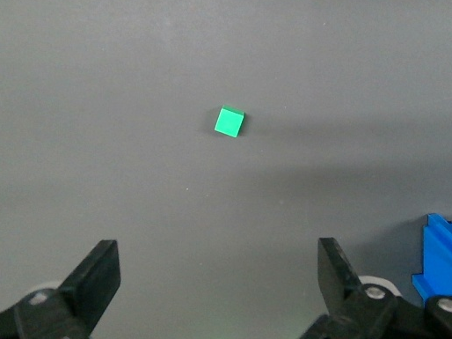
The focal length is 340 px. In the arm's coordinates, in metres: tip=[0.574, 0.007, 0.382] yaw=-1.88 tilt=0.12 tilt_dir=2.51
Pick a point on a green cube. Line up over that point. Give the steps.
Green cube: at (229, 121)
Where the gripper would land: (244, 122)
Error right in the picture: about -0.021 m
Error up in the picture: about 0.006 m
Picture right, in the arm's axes = (cos(yaw), sin(yaw)) = (cos(-1.88), sin(-1.88)) = (-0.304, -0.953)
Picture up, in the arm's axes = (-sin(yaw), cos(yaw)) = (0.953, -0.304)
Move = error right * picture right + error up * picture up = -0.021 * (-0.304, -0.953) + 0.006 * (0.953, -0.304) = (0.012, 0.018) m
New position = tip + move = (0.574, 0.007) + (0.012, 0.018) = (0.586, 0.025) m
Distance to move = sqrt(0.012^2 + 0.018^2) = 0.022 m
Lined up before moving (within 0.02 m)? 0.022 >= 0.02, so no
